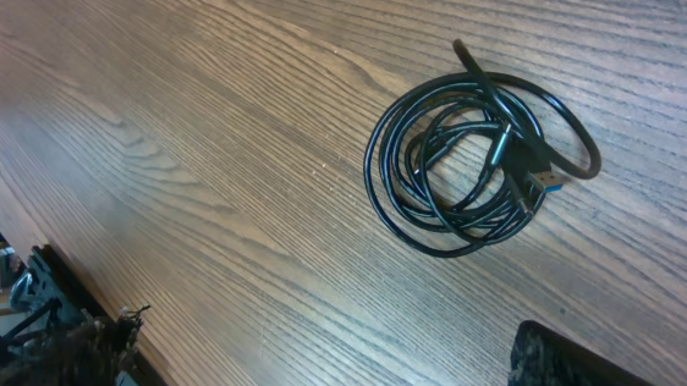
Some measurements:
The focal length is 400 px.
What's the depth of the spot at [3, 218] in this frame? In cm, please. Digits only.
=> 54.0
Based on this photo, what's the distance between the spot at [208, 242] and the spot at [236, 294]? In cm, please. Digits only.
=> 5.7
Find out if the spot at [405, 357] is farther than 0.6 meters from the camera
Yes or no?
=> No.
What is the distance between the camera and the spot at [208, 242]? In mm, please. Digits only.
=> 366
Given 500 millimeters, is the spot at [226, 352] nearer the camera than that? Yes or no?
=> Yes.
